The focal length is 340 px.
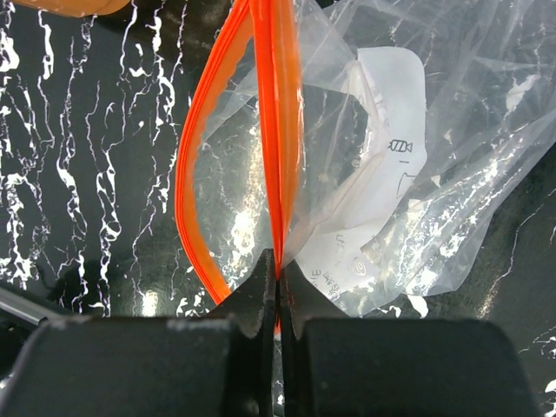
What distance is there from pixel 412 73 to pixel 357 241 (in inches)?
5.59

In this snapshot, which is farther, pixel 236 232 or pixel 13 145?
pixel 13 145

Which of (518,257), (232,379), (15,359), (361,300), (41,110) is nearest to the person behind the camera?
(232,379)

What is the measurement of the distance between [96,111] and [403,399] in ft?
1.290

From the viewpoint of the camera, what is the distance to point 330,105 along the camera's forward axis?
0.275 m

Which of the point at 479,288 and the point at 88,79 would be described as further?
the point at 88,79

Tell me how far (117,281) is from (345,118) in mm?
315

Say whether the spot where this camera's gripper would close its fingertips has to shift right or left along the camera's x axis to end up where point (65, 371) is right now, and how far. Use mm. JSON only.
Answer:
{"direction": "left", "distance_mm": 18}

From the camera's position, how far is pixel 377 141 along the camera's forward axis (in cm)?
27.9

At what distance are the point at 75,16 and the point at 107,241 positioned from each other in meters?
0.225

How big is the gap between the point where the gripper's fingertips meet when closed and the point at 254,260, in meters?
0.192

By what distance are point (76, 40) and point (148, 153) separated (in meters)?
0.130

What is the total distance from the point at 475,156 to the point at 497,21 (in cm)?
9.4

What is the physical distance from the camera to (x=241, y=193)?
32.3cm

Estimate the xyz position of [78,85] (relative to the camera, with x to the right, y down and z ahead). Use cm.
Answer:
(-20.7, -12.9, 34.4)

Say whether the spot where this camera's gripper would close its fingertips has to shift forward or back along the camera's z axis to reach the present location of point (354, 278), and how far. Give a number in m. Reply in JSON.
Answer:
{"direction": "forward", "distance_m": 0.156}

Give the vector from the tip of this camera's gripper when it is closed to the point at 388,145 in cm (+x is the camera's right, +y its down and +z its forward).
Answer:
(9.0, -7.4, 12.9)

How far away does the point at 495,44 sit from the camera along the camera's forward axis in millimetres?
238

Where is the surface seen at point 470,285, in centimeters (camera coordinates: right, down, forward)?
(16.0, 6.2, 28.5)

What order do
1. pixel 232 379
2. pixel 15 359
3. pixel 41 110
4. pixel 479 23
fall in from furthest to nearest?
1. pixel 15 359
2. pixel 41 110
3. pixel 479 23
4. pixel 232 379

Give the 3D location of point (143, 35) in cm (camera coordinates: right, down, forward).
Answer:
(-12.7, -16.3, 31.0)

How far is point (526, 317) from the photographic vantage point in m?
0.279

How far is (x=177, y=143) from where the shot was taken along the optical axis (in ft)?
1.079

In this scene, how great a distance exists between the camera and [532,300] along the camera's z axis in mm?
274

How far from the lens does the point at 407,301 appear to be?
0.999 ft

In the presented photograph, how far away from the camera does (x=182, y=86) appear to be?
31.2 centimetres
